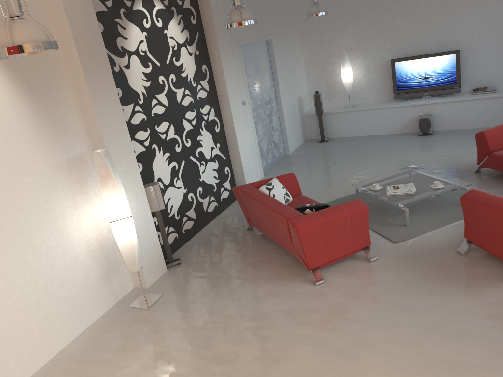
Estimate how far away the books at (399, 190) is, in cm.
582.9
